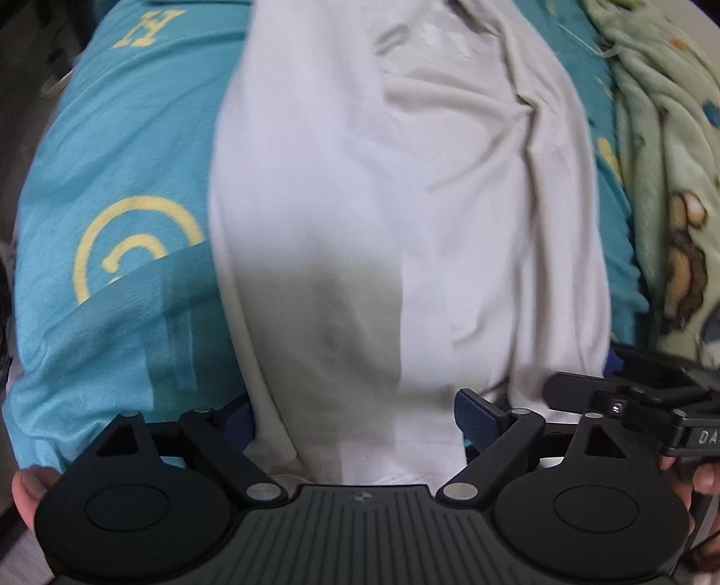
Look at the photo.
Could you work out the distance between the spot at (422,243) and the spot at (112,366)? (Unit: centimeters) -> 16.3
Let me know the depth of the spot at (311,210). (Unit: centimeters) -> 13.7
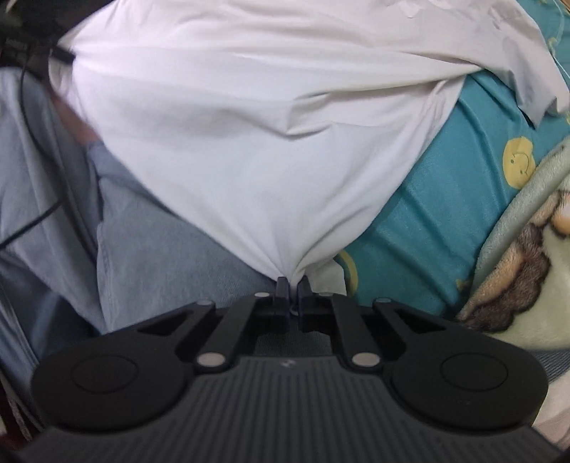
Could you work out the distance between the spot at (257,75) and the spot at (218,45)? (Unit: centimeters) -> 6.2
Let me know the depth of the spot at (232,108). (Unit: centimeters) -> 17.5
